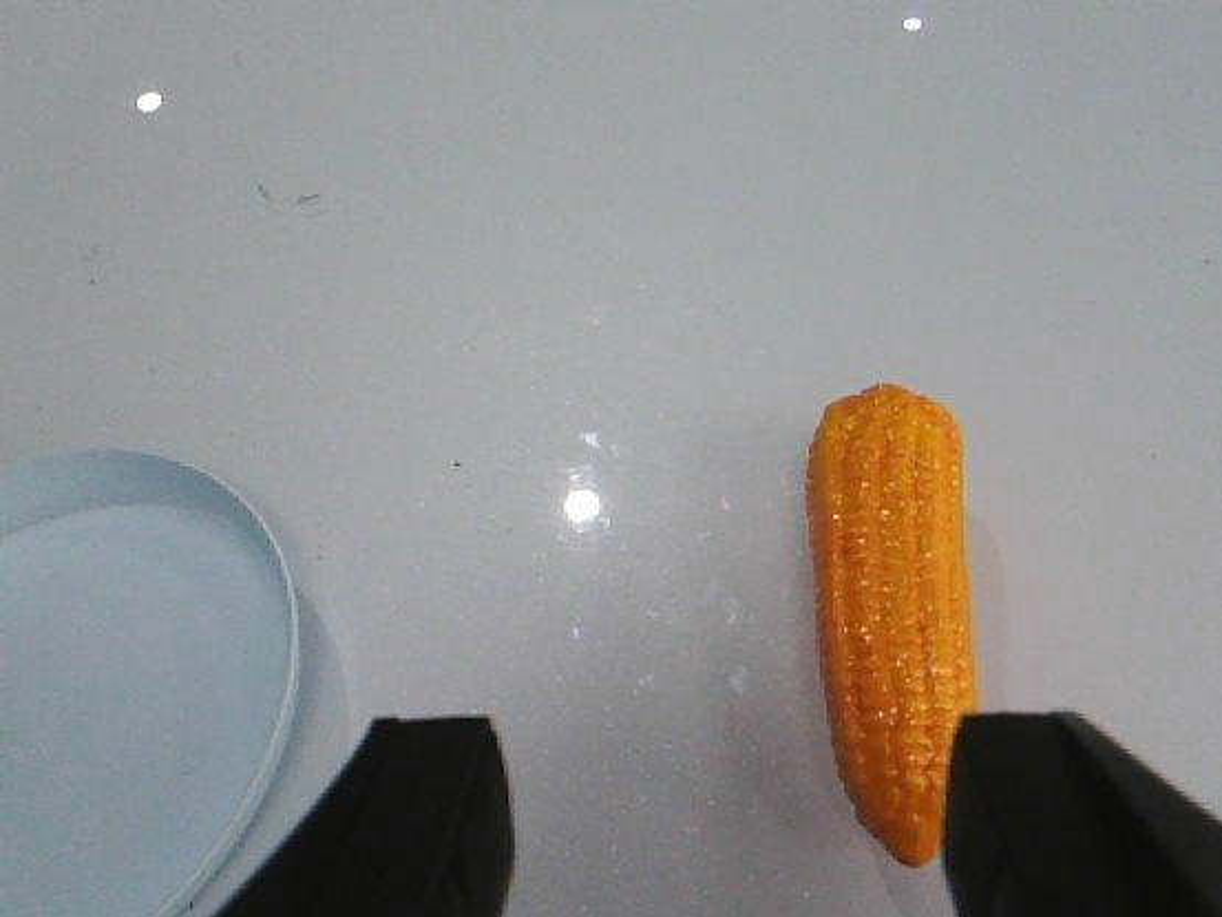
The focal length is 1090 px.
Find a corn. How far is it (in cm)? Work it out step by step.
Location: (887, 451)
Opposite edges: (879, 385), (907, 861)
Apparent size = √((907 - 879)² + (861 - 385)²) = 477 px
Real size ≈ 13.4 cm
Distance from the camera = focal length · real size / apparent size = 1090 · 13.4 / 477 = 30.6 cm
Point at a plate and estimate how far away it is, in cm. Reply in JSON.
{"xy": [149, 619], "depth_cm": 36.0}
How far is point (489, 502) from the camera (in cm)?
36.8
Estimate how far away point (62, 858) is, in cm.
32.2
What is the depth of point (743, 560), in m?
0.346
